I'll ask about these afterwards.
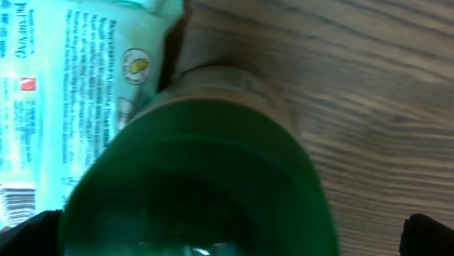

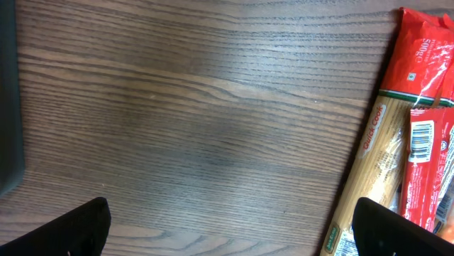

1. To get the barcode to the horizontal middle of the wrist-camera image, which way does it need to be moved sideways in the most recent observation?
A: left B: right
A
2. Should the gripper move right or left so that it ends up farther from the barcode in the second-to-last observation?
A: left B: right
B
